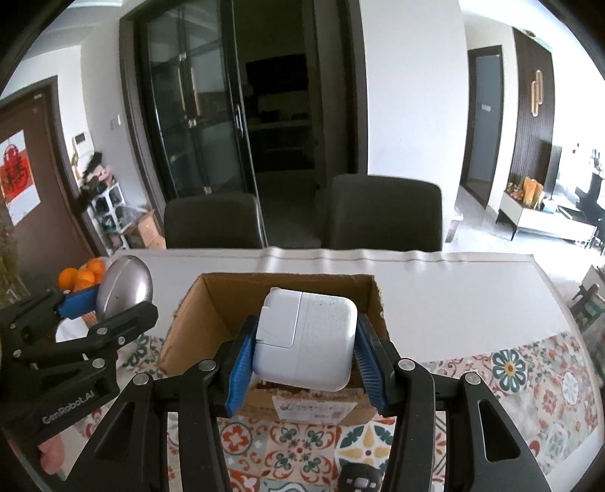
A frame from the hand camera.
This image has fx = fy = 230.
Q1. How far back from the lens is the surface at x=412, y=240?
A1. 26.6 inches.

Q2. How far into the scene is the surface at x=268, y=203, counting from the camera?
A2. 95.0 inches.

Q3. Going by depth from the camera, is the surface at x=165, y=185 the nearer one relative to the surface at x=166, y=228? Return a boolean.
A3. False

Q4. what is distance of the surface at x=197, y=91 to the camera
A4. 42.1 inches.

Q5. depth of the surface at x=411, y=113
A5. 38.2 inches.

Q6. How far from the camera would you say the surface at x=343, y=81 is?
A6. 42.2 inches.

